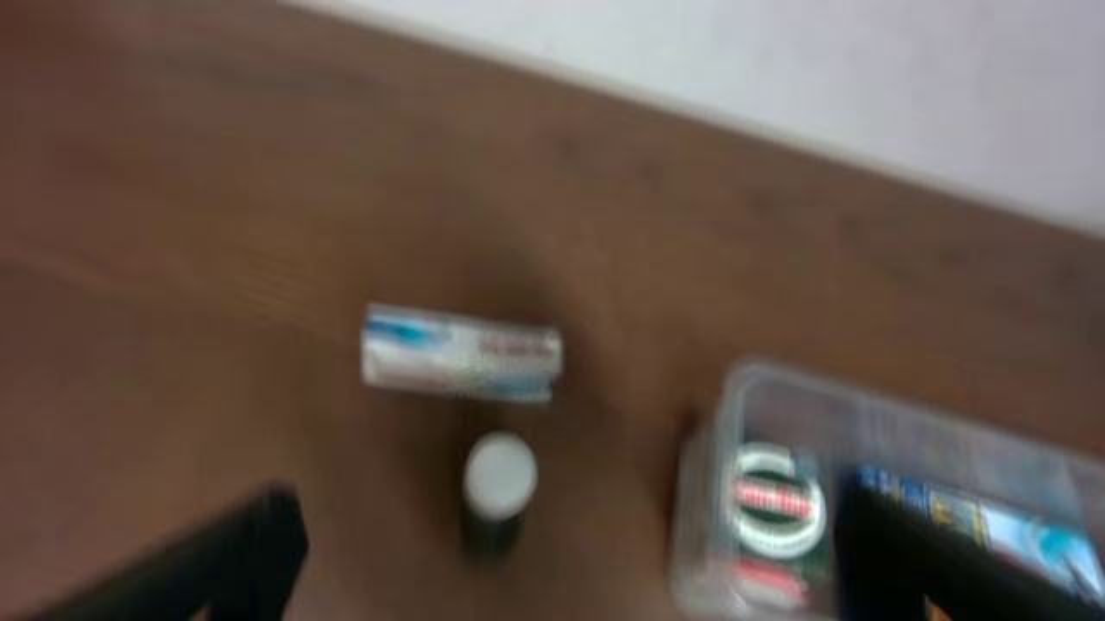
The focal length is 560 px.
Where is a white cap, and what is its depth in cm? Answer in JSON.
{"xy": [501, 471], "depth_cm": 24.5}
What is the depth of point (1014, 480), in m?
0.356
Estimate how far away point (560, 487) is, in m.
0.359
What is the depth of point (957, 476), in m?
0.369
